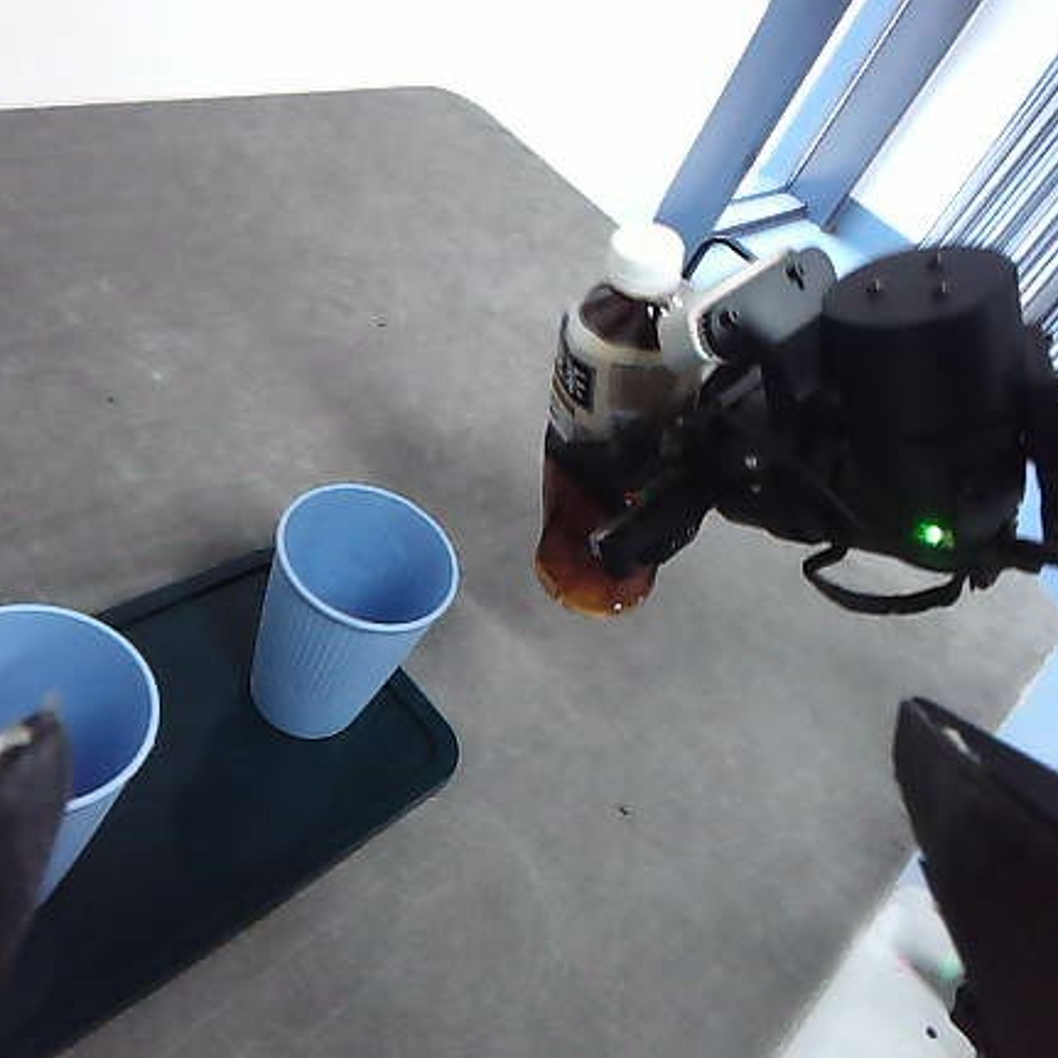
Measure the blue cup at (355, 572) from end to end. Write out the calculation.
True size ≈ 12.2 cm
Endpoints: (253, 696), (411, 505)
Size in the image = √((411 - 253)² + (696 - 505)²) = 248 px
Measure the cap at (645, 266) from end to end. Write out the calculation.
True size ≈ 3.2 cm
Endpoints: (645, 224), (645, 298)
Size in the image = 298 - 224 = 74 px
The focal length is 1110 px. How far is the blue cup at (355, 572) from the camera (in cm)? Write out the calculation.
Distance from the camera = focal length × true size / size in the image = 1110 × 12.2 / 248 = 54.6 cm
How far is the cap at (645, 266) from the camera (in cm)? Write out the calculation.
Distance from the camera = focal length × true size / size in the image = 1110 × 3.2 / 74 = 48.0 cm
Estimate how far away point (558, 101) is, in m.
1.417
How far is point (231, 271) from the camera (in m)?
0.814
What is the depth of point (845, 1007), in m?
0.571
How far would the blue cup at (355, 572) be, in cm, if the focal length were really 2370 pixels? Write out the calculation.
Distance from the camera = focal length × true size / size in the image = 2370 × 12.2 / 248 = 116.6 cm
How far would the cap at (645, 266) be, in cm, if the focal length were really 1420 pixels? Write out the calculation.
Distance from the camera = focal length × true size / size in the image = 1420 × 3.2 / 74 = 61.4 cm
